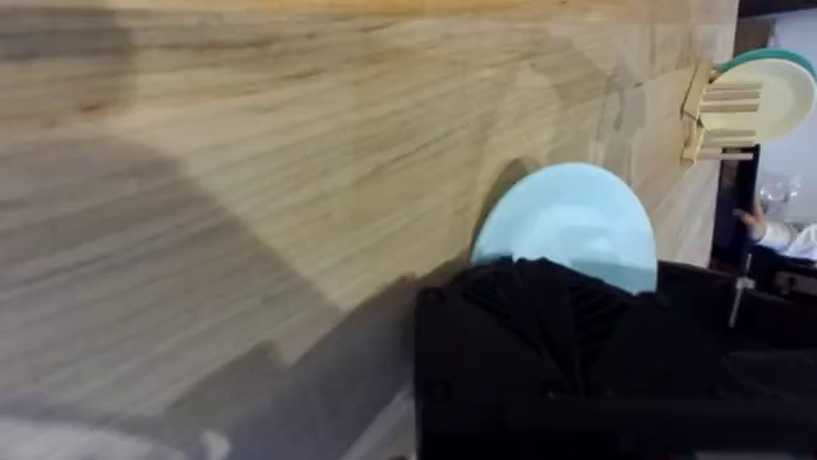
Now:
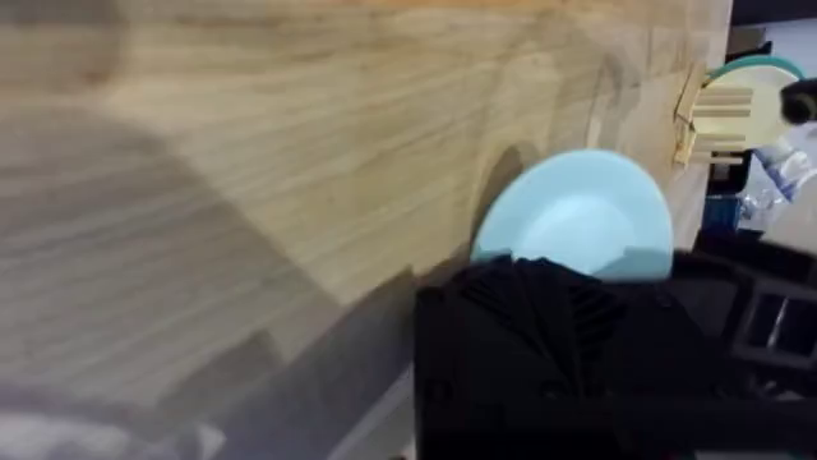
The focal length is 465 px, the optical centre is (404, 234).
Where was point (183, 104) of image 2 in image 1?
[178, 127]
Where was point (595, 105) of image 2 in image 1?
[600, 105]
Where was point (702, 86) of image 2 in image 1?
[709, 81]
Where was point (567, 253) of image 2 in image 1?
[570, 257]
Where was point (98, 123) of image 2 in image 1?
[97, 150]
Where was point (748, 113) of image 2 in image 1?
[757, 107]
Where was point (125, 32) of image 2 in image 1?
[120, 62]
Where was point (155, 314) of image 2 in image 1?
[157, 332]
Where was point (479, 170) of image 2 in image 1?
[479, 177]
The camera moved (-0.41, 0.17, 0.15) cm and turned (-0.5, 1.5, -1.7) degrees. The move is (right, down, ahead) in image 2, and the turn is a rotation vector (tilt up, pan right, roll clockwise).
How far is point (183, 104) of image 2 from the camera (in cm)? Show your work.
Same point in image 1: (178, 127)
Lens distortion: small
Without the rotation = (178, 127) rotated by (0.5, -1.5, 1.7) degrees = (166, 114)
Disparity in x = 166 - 183 = -17 px
Pixels from centre = 166 - 404 = -238 px
Depth = (focal length * move right - pixels from centre * move ahead) / disparity = (465 * (-0.41) - (-238) * 0.15) / (-17) = (-190.65 - (-35.7)) / (-17) = -154.95 / (-17) = 9.1 cm
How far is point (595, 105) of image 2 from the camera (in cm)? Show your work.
Same point in image 1: (600, 105)
Lens distortion: small
Without the rotation = (600, 105) rotated by (0.5, -1.5, 1.7) degrees = (590, 108)
Disparity in x = 590 - 595 = -5 px, too small to triangulate
Estimated depth: about 30.8 cm
